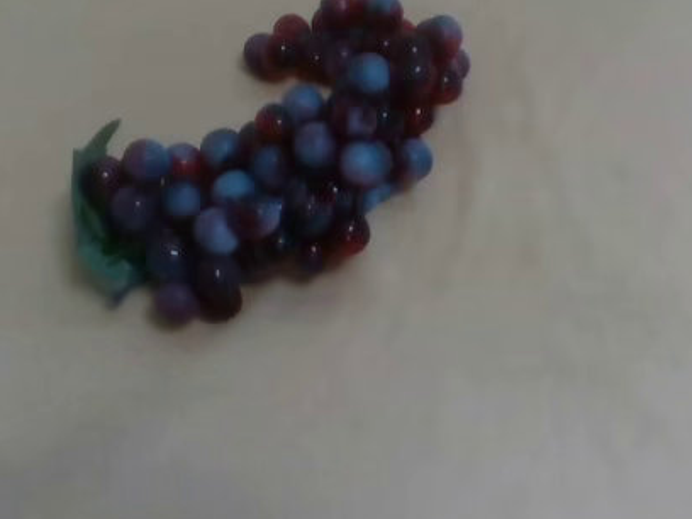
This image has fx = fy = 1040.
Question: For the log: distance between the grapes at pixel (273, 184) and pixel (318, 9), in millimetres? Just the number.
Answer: 135

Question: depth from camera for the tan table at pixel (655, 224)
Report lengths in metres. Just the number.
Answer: 0.436

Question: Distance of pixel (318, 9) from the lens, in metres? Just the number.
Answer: 0.514

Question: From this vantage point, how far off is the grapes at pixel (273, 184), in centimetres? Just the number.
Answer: 41.7

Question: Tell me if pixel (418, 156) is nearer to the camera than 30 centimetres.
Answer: No

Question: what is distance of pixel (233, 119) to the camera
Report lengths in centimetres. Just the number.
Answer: 49.9

